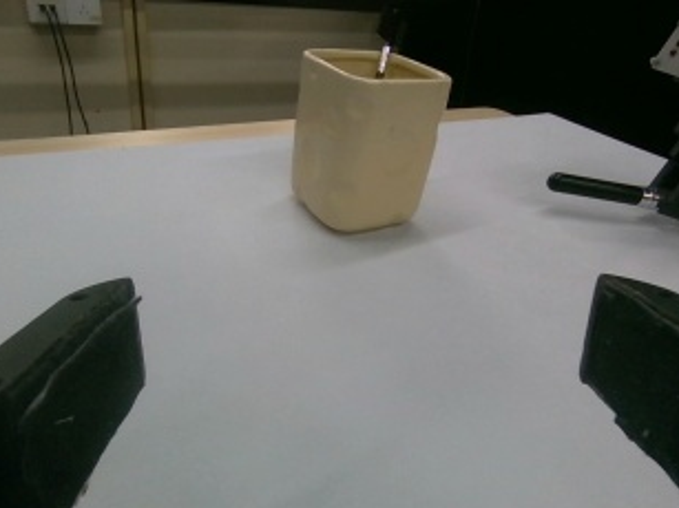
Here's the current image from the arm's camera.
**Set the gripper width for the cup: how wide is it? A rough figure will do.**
4 inches.

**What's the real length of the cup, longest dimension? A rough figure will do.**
5 inches.

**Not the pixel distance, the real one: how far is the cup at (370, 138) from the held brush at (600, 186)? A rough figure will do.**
9 inches.

